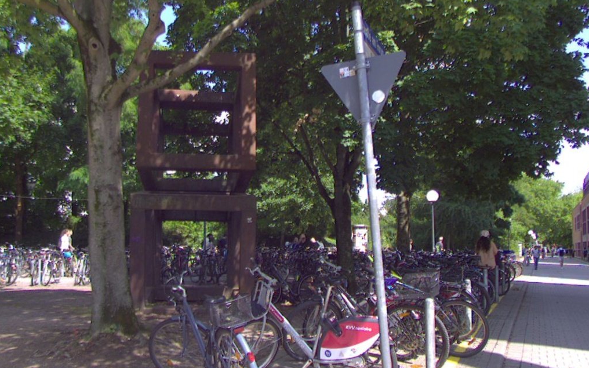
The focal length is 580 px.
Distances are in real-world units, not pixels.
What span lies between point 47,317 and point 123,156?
4.58 m

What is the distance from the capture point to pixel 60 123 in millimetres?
36797

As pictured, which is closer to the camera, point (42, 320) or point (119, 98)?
point (119, 98)

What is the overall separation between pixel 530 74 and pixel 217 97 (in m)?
6.58

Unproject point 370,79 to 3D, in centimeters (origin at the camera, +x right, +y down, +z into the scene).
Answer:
(51, -70, 415)

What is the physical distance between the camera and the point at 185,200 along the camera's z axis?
32.2 ft

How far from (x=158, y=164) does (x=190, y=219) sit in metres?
4.31

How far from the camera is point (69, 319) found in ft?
30.8

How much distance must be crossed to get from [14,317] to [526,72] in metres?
11.2

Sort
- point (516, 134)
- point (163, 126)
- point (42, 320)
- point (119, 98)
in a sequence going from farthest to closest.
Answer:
1. point (163, 126)
2. point (516, 134)
3. point (42, 320)
4. point (119, 98)

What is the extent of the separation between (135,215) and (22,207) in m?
28.5

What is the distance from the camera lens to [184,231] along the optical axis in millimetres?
37340

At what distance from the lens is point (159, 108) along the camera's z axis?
13.0 meters

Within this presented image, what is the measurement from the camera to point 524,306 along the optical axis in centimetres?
1244

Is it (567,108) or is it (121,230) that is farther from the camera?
(567,108)

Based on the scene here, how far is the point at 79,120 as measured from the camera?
31354mm

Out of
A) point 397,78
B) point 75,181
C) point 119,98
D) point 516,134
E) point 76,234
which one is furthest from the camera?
point 76,234

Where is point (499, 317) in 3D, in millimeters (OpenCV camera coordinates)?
(3434, 2195, 10190)

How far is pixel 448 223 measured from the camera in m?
45.9

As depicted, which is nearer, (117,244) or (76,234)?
(117,244)

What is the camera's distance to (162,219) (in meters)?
14.2

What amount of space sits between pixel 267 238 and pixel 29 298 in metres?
27.8

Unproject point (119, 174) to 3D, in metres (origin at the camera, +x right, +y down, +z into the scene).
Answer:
(-2.11, -0.12, 6.72)
